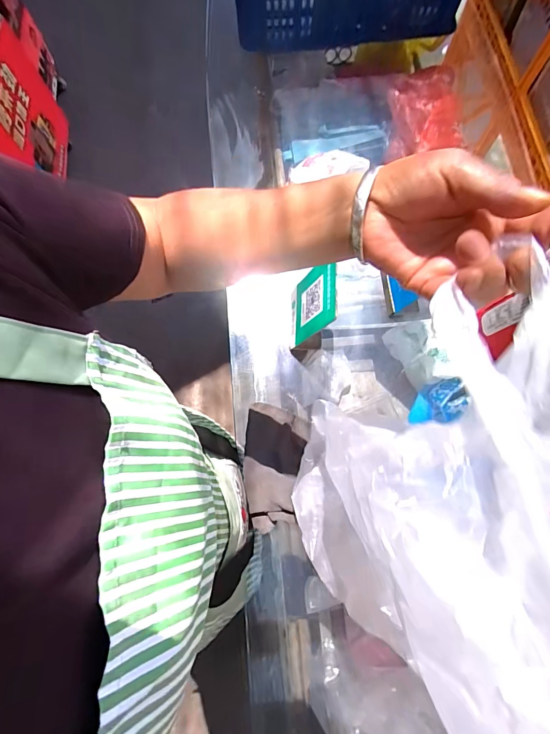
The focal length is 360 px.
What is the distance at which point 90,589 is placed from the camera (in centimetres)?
17.6

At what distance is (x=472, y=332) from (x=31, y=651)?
0.801ft

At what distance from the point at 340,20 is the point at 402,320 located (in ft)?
2.511

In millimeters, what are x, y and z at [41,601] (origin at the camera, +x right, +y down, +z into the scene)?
(-99, 99, 154)

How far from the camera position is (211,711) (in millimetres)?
1116

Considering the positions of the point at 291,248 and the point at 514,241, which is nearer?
the point at 514,241

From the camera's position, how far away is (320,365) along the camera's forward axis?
2.440 feet

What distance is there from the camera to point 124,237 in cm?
27.9

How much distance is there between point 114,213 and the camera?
270 mm

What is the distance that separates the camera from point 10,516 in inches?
5.97

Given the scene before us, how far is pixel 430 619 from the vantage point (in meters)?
0.173

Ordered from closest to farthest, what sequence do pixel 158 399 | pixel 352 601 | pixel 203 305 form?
pixel 158 399, pixel 352 601, pixel 203 305

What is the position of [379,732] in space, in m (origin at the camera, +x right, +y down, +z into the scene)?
(0.155, 0.541, 0.540)

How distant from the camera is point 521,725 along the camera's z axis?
14.8 centimetres

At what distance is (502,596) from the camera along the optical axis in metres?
0.169

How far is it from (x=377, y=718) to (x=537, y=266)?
2.237 feet

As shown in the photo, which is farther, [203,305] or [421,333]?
[203,305]

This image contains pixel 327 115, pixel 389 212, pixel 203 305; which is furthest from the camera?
pixel 203 305

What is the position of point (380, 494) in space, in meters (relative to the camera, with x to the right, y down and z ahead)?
(0.060, 0.072, 0.205)

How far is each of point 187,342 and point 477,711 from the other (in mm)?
1336

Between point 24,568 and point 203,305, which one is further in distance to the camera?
point 203,305

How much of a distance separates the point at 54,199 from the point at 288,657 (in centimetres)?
133.6

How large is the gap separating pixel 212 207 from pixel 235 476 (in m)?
0.327
